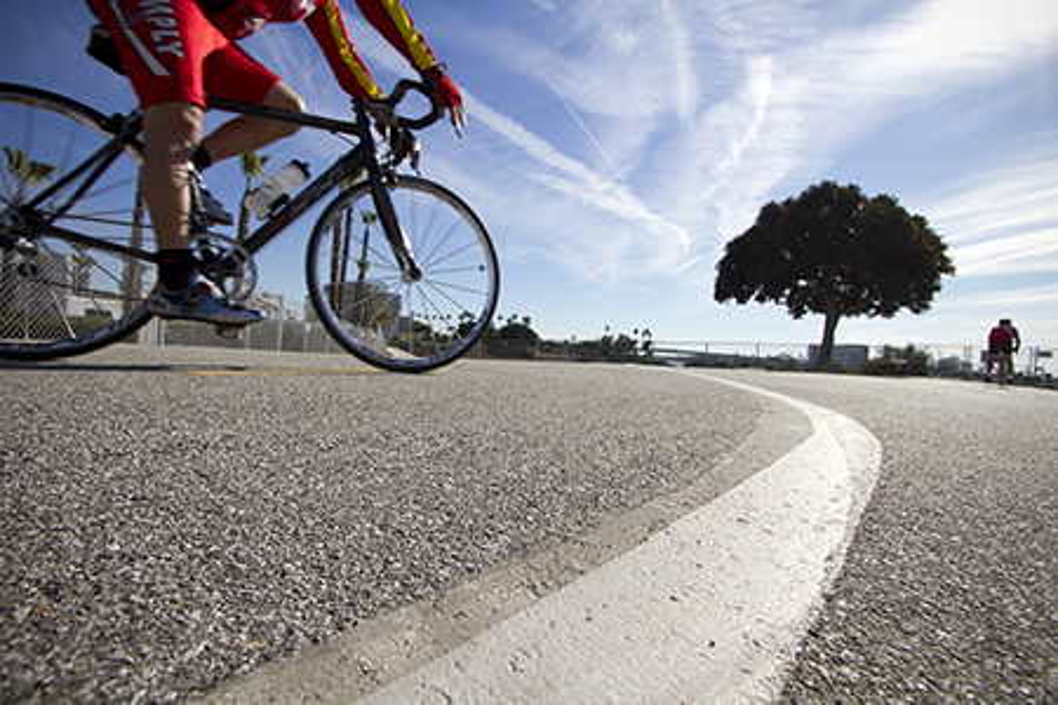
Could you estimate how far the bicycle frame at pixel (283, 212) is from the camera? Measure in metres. ~1.662 m
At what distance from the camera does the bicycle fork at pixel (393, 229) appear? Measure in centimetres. ~187.1 cm
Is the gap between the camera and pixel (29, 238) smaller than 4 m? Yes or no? Yes
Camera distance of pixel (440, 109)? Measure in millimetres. ~1771 mm
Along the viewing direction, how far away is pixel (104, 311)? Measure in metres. ~1.652 m
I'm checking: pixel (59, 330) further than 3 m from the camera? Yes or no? No
